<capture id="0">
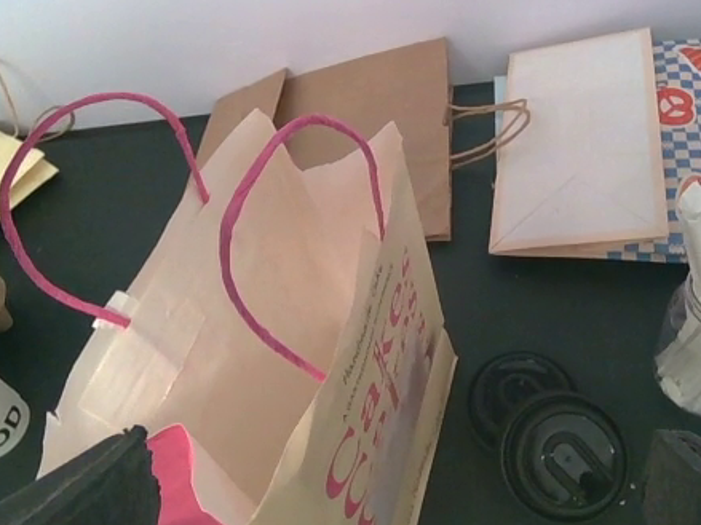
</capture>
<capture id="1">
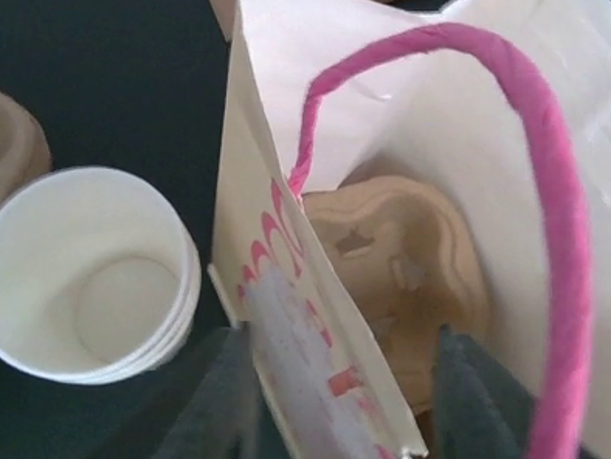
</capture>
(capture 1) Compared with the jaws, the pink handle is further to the right in the image.
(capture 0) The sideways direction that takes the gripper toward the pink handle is left.
